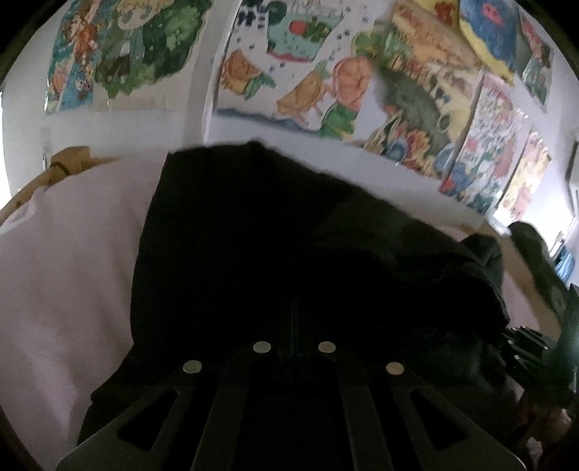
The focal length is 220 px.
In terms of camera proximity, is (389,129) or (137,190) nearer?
(137,190)

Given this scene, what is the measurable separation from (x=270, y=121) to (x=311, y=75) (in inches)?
4.55

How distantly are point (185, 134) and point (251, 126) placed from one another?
13.1 cm

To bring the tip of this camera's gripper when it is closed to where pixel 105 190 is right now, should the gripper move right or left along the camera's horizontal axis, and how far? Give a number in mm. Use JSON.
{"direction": "left", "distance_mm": 214}

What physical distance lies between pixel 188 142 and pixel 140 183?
19.8 cm

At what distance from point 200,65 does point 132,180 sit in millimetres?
245

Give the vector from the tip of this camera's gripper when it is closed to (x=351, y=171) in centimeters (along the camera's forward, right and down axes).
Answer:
(30.2, 12.8, -18.5)

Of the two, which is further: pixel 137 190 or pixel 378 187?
pixel 378 187

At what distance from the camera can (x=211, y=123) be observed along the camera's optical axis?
1.144 feet

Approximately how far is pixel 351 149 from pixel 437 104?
23.4 centimetres

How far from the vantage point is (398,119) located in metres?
0.359

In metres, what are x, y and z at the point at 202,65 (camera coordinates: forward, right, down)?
(0.271, -0.154, -0.312)

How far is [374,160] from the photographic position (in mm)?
420

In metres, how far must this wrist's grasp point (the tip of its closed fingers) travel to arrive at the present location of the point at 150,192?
0.203

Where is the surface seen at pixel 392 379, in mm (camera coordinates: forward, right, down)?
(58, 34, 45)

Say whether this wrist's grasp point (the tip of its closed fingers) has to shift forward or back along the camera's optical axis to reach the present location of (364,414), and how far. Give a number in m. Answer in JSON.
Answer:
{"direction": "back", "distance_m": 0.087}

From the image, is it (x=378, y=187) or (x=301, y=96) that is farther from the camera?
(x=378, y=187)

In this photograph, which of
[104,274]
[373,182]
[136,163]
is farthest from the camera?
[373,182]

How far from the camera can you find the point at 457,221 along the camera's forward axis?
0.514m

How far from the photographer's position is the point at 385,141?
393 millimetres

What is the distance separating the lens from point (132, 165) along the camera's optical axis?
0.236 metres

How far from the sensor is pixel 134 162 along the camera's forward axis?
0.244 metres

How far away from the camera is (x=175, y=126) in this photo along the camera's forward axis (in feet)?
1.121

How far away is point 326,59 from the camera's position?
285 millimetres

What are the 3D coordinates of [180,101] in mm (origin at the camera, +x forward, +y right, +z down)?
(312, -204, -263)

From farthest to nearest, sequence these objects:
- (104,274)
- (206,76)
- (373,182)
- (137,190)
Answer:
(373,182) → (206,76) → (137,190) → (104,274)

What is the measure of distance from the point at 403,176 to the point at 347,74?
0.258 m
